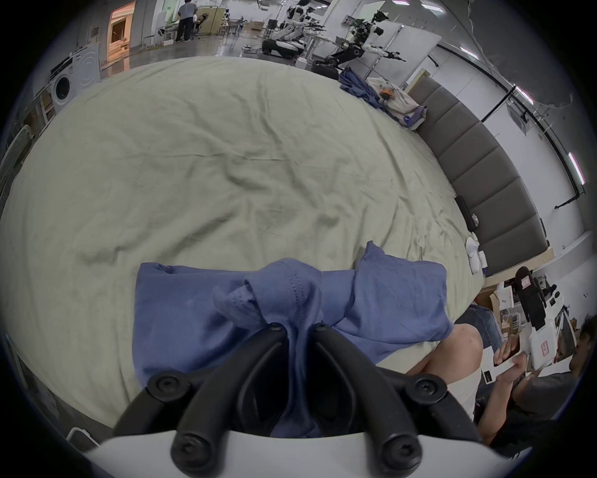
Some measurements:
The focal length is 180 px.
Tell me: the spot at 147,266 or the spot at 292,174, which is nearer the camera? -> the spot at 147,266
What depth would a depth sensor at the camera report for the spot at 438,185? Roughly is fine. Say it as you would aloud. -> five hundred thirteen millimetres
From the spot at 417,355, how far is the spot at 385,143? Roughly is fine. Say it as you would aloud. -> five hundred fifty millimetres
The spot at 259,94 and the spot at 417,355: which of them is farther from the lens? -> the spot at 259,94
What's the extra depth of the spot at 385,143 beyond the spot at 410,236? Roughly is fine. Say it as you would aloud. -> one hundred forty-eight millimetres
